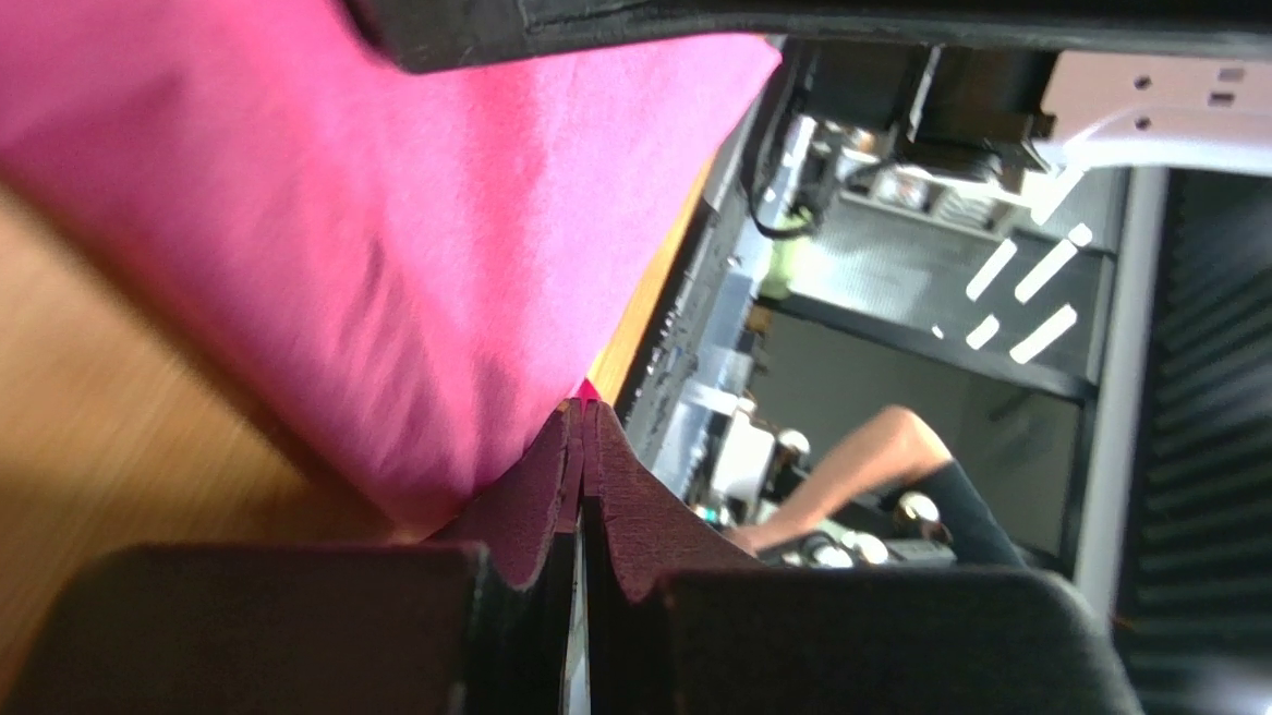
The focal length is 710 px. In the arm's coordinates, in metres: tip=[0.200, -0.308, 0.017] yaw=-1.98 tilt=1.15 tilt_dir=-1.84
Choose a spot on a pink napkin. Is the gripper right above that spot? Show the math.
Pink napkin: pixel (387, 228)
Where the gripper would land: (580, 419)
Gap right in the picture ≈ -0.043 m
Gap up in the picture ≈ 0.075 m
Picture right, in the arm's axes = (cos(yaw), sin(yaw)) = (cos(-1.98), sin(-1.98)) = (-0.398, -0.917)
Picture up, in the arm's axes = (-sin(yaw), cos(yaw)) = (0.917, -0.398)
Move = gap right * picture right + gap up * picture up = -0.043 * (-0.398, -0.917) + 0.075 * (0.917, -0.398) = (0.086, 0.010) m
New position = tip + move = (0.200, -0.308) + (0.086, 0.010) = (0.286, -0.298) m
Length of the move = sqrt(0.086^2 + 0.010^2) = 0.087 m
Lined up (within 0.02 m)? 0.087 >= 0.02, so no
